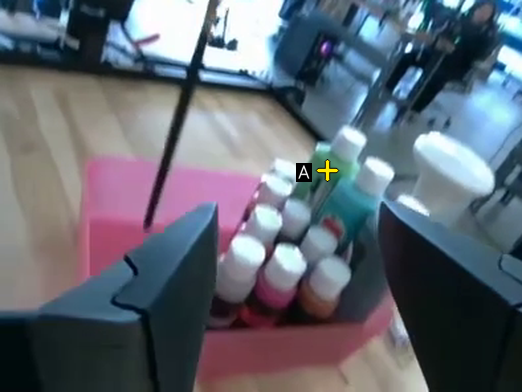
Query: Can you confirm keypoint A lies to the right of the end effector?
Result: Yes.
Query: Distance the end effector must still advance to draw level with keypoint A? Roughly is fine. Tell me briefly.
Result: 11 inches ahead.
